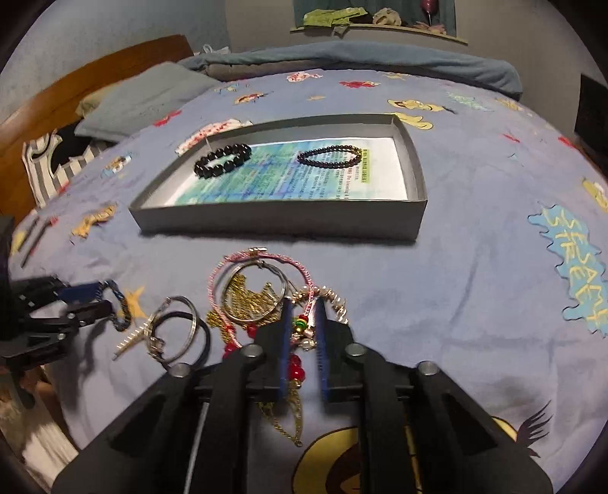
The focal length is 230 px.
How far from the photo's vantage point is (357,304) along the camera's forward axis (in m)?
0.131

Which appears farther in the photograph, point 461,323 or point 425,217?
point 425,217

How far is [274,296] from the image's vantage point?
0.145 metres

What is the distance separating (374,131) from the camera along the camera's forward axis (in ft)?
0.884

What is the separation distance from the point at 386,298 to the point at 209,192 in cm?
22.4

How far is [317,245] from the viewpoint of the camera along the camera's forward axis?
0.550 ft

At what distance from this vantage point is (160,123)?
592mm

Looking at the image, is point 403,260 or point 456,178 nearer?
point 403,260

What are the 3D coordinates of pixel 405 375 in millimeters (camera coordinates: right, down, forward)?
(34, 41, 63)

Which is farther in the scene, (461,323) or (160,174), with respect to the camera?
(160,174)

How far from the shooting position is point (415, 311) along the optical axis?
12.0 centimetres

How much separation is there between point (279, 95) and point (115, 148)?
22.75 inches

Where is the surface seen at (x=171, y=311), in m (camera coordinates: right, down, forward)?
(-0.095, 0.046, 0.149)

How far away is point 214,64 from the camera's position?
93.9 centimetres

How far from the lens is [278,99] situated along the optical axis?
1.731 ft

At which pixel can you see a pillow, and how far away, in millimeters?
(141,99), 661 millimeters

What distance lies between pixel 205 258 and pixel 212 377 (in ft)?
0.425

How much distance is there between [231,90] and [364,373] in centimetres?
99.8
